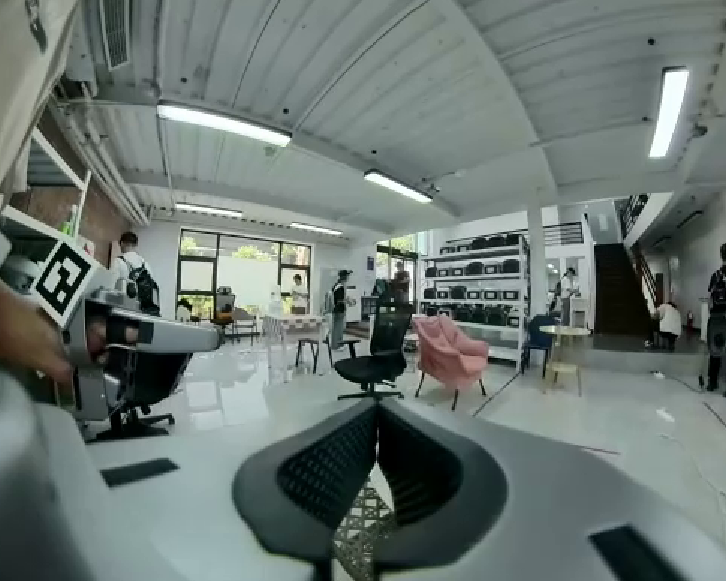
What's the depth to the surface at (223, 193) in centimeters? Round it. Leave out the unit.

337

Quick one: depth of the surface at (313, 198) in centimeters? Round it. Leave out the unit.

405

Using depth, how far is the surface at (413, 87) from the surface at (223, 193) in centimeters? Round it. Leave out the unit.

332

Say the depth of the surface at (521, 397). Measure in centimeters. Round it. Leave out the unit.

199

is the surface at (193, 175) closer than 500 centimetres to the camera

Yep

When you look at this picture and think about how far things are from the camera, which would you say is nearer, the surface at (494, 177) or the surface at (413, 87)?

surface at (413, 87)

Work out how far the surface at (445, 135) is from the camera's viewpoint. Measure in centimeters. Round it. Leave out the unit.

216

